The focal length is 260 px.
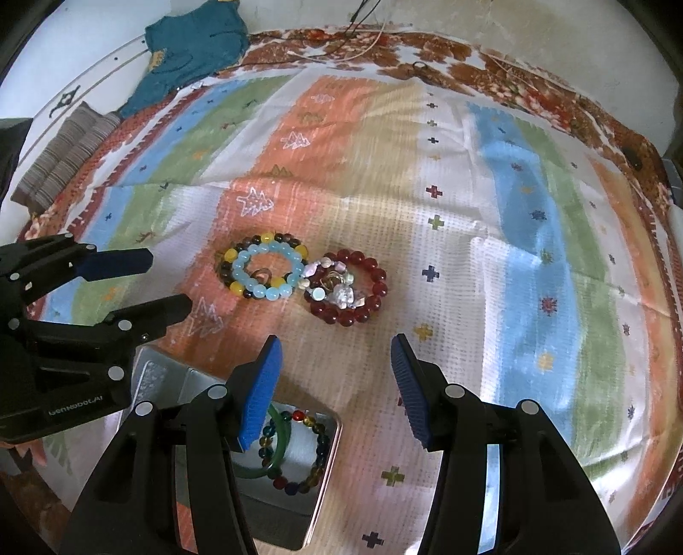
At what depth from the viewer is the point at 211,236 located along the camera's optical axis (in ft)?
0.82

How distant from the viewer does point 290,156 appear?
12.20 inches

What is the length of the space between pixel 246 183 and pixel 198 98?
420 mm

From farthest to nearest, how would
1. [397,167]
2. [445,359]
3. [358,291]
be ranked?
[397,167] > [358,291] > [445,359]

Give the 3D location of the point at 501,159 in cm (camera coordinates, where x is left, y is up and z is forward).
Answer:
(-24.0, 17.9, 30.9)

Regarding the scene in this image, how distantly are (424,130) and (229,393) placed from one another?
0.40 m

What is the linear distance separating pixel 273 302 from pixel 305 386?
0.08m

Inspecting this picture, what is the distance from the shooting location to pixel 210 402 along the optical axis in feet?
0.23

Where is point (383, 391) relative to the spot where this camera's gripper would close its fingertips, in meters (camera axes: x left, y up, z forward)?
(-0.031, -0.048, 0.054)

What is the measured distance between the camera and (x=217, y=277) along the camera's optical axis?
0.23 meters

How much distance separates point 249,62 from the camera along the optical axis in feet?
1.73

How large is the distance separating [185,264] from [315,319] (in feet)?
0.48

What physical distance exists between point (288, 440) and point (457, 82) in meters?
0.72

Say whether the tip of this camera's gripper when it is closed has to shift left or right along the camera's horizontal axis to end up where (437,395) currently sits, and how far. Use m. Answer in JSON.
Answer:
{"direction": "right", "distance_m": 0.032}

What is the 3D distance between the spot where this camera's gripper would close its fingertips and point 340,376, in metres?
0.07

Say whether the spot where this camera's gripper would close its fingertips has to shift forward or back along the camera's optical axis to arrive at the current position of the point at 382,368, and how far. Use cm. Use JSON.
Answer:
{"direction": "forward", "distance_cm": 6.3}

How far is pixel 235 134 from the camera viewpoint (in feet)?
1.11

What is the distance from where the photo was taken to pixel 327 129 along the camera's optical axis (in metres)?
0.33

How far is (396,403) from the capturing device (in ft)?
0.58

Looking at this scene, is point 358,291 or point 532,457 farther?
point 358,291

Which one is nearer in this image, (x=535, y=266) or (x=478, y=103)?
(x=535, y=266)

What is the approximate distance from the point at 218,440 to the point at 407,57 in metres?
0.78

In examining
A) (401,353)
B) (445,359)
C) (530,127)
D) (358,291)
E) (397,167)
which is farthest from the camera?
(530,127)

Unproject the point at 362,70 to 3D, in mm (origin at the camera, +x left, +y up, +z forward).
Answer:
(-48, 471, 454)

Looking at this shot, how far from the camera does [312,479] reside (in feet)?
0.49

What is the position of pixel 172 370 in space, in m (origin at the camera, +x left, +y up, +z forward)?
(0.130, -0.070, 0.163)

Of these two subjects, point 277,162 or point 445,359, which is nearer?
point 445,359
